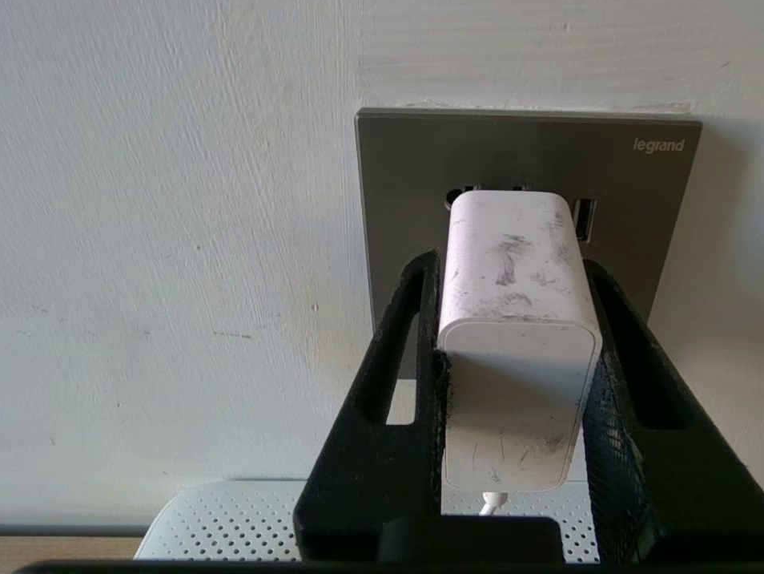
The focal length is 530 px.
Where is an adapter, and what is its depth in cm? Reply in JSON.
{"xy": [516, 334], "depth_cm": 9.4}
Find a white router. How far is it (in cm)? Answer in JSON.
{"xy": [220, 519], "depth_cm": 20.2}
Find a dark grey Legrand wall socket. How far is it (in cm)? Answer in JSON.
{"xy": [627, 180], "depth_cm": 13.9}
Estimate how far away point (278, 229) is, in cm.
15.6
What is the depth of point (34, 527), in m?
0.234
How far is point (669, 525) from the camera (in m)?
0.065
